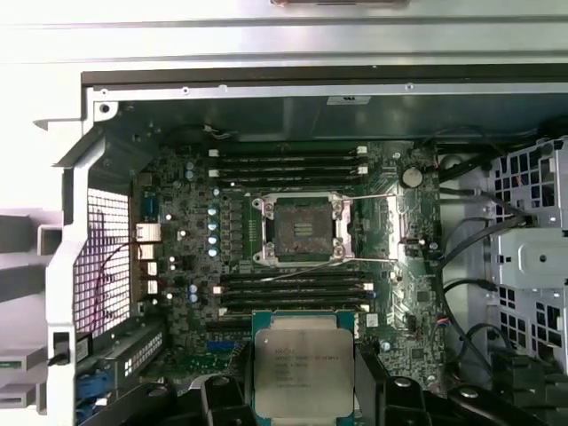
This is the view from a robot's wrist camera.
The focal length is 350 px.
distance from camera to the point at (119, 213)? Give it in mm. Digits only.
306
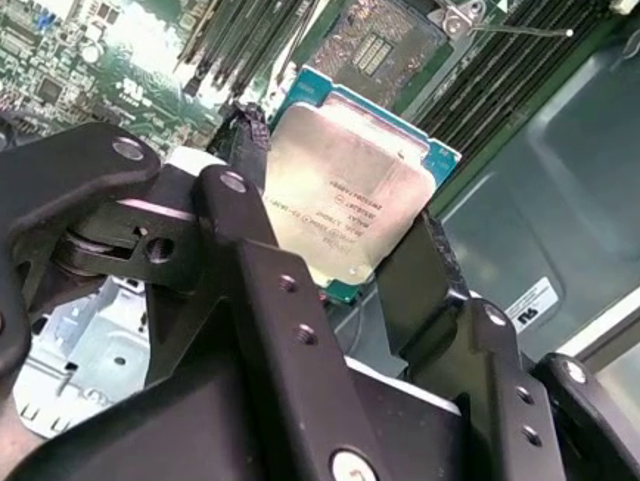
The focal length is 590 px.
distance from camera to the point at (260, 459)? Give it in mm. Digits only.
68
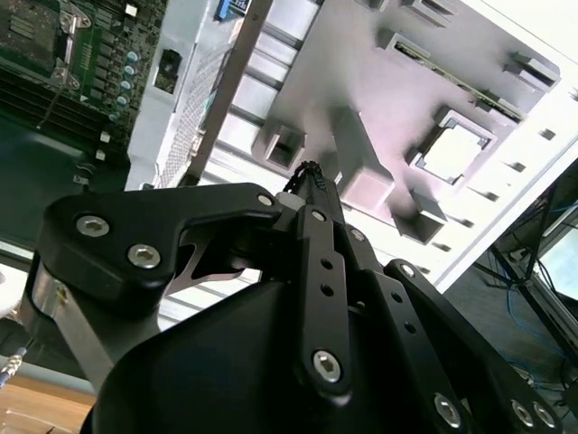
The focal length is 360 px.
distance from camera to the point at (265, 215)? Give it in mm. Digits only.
111
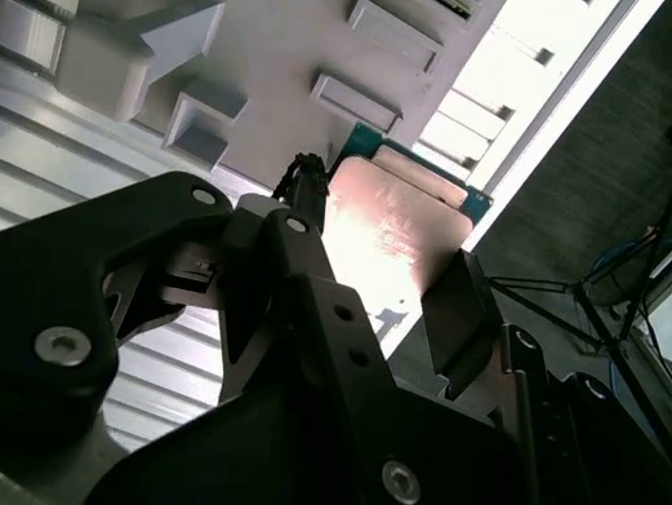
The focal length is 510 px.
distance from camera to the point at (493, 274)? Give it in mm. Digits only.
1379
